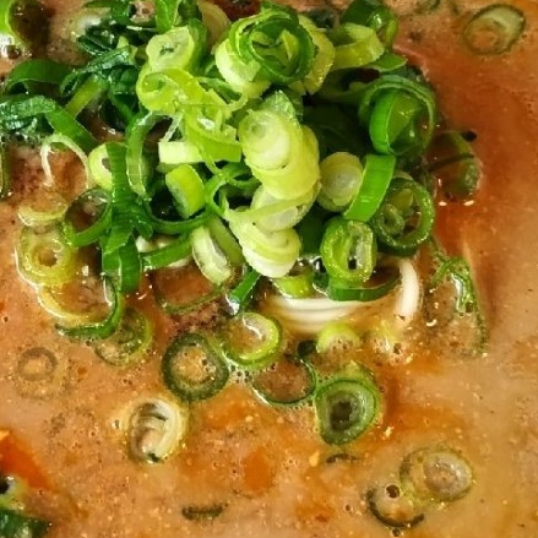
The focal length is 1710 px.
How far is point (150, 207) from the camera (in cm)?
23.4
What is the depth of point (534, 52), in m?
0.256
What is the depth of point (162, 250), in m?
0.236
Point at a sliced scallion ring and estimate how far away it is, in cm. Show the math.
Location: (85, 308)
Opposite edges: (37, 297), (121, 314)
Size in the image = √((121 - 37)² + (314 - 297)²) = 86 px
Real size ≈ 1.2 cm
Depth = focal length × real size / size in the image = 1710 × 1.2 / 86 = 23.9 cm
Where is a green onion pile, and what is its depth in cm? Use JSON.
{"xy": [222, 178], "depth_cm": 22.8}
